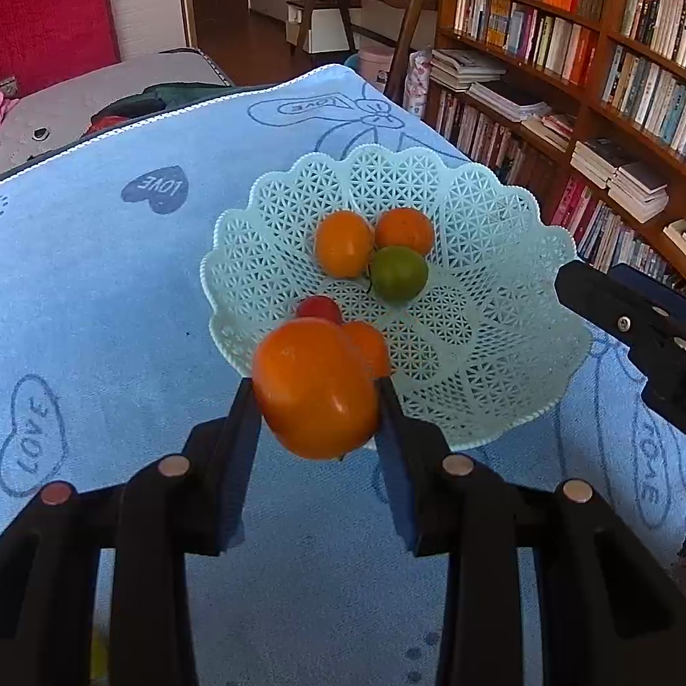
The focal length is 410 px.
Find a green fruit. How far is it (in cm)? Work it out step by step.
Pixel: (398, 270)
Edge pixels: (399, 245), (399, 303)
Span in pixels = 303 − 245 = 58 px
Real span ≈ 3.4 cm
Depth = focal length × real span / span in pixels = 410 × 3.4 / 58 = 24.0 cm
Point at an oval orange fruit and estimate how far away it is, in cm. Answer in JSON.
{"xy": [314, 386], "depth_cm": 10.0}
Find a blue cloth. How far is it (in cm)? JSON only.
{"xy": [25, 339], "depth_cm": 23.2}
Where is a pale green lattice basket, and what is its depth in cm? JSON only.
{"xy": [486, 348], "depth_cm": 22.6}
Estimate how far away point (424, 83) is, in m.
1.692
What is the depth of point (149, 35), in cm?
254.0
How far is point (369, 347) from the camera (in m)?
0.188
